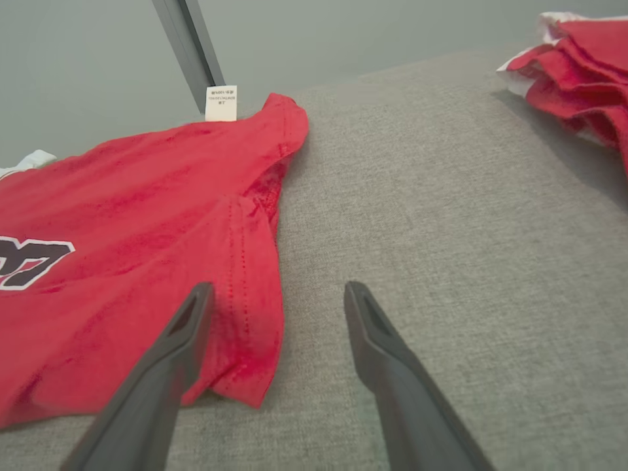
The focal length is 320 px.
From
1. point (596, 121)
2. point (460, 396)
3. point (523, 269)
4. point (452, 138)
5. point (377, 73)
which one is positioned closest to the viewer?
point (460, 396)

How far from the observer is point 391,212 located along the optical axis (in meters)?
0.161

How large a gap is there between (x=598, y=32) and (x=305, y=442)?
0.242m

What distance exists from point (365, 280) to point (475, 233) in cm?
5.2

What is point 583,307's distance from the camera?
11.7 centimetres

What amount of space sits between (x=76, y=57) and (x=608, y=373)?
72.9 centimetres

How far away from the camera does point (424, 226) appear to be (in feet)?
0.498

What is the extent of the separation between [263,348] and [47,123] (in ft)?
2.403

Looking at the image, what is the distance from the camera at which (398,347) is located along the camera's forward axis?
0.082 m

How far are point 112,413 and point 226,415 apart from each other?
5.8cm

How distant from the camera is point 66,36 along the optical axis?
19.50 inches

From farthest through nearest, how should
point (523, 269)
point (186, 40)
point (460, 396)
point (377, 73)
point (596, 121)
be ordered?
point (186, 40), point (377, 73), point (596, 121), point (523, 269), point (460, 396)

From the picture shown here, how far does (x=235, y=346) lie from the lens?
106 mm

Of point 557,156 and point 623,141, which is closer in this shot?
point 623,141

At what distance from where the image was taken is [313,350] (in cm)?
11.7

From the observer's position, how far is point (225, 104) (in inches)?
10.31

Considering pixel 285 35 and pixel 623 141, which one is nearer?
pixel 623 141

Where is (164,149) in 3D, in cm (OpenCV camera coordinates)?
(-11.4, -6.6, 24.0)

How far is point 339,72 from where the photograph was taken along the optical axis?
0.602 meters

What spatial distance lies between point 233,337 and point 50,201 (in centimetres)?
19.3

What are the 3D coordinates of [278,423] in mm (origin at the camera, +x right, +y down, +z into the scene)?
(-12, 62, 102)

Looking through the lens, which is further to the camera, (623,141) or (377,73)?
(377,73)

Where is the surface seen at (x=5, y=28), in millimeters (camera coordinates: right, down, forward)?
(-494, -338, 470)
